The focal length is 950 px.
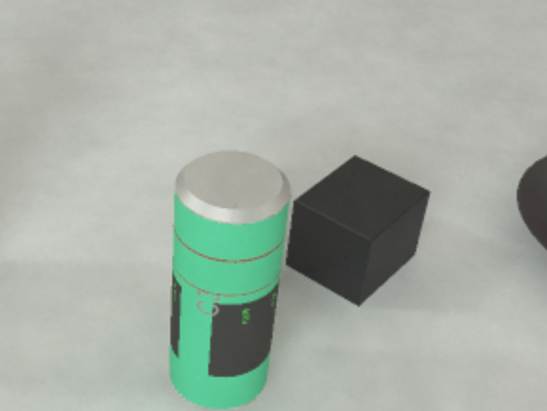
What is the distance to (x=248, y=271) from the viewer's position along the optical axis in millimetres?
436

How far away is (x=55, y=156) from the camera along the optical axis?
0.66m

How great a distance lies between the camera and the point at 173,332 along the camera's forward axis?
18.94 inches

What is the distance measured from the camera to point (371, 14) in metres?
0.88

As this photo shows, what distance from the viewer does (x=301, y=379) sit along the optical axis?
52.1 cm

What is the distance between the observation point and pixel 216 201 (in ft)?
1.38
